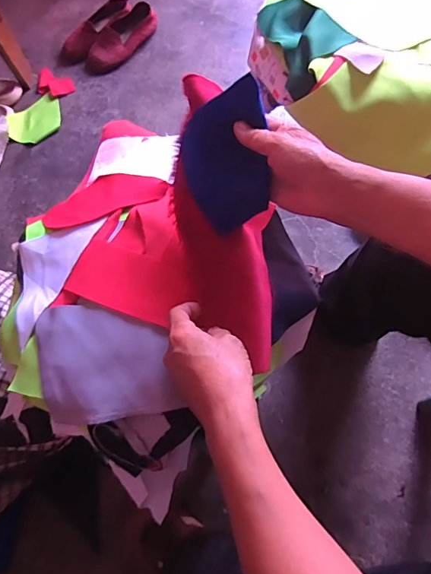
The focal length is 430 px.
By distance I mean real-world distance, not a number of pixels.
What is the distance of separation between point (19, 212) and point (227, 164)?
0.65 meters

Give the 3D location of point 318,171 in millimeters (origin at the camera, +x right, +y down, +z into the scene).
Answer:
(84, -95, 350)

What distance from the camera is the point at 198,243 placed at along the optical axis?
448 millimetres

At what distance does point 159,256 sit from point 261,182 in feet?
0.43

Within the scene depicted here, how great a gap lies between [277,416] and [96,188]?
0.47m

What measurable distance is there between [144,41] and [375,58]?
801 millimetres

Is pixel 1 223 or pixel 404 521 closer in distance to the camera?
pixel 404 521

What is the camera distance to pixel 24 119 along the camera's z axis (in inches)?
38.24

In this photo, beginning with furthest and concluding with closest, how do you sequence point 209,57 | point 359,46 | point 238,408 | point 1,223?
point 209,57 > point 1,223 > point 359,46 > point 238,408

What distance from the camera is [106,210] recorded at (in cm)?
48.4

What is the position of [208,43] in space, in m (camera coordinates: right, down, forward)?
(-0.017, -0.614, 1.042)

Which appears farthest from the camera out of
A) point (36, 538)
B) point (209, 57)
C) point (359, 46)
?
point (209, 57)

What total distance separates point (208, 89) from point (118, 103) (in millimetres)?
668

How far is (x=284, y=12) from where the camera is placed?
19.10 inches

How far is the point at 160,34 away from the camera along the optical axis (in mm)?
1058

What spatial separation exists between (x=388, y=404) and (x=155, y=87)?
2.765 feet

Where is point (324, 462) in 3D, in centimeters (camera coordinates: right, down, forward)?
(17.1, 27.3, 70.5)

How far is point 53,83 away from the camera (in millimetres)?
1010

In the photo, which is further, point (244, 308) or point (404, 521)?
point (404, 521)

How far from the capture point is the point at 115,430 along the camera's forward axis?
441mm

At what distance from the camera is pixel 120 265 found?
45.5cm

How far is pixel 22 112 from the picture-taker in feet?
3.19
